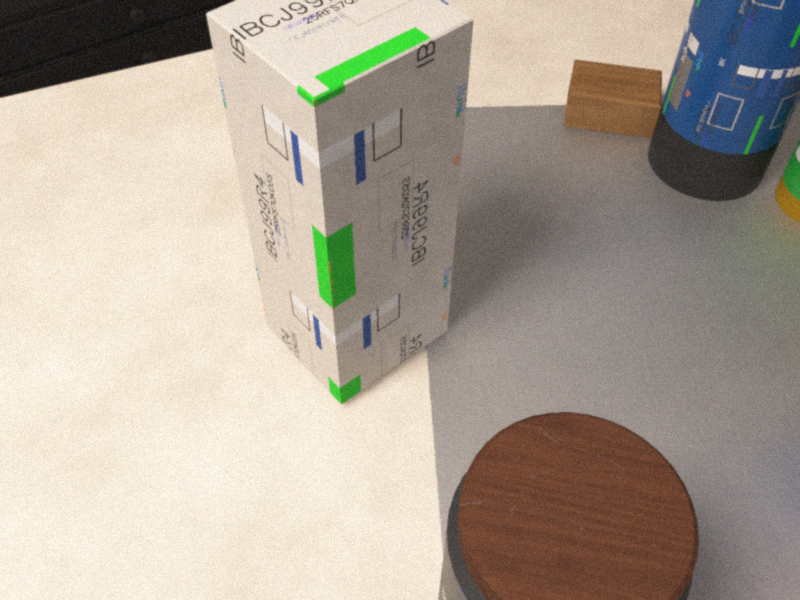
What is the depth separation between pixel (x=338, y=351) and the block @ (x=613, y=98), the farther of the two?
15.4 cm behind.

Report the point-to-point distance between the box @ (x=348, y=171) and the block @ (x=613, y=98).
Approximately 29.7 cm.

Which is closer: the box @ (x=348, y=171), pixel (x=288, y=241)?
The box @ (x=348, y=171).

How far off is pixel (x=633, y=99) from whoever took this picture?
55.8 cm or so.

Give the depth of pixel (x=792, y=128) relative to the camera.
The camera is 58.4 cm from pixel (x=792, y=128).

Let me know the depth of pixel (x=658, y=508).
About 26.7 cm from the camera.

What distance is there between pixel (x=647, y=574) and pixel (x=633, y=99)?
Straight line: 38.1 cm.

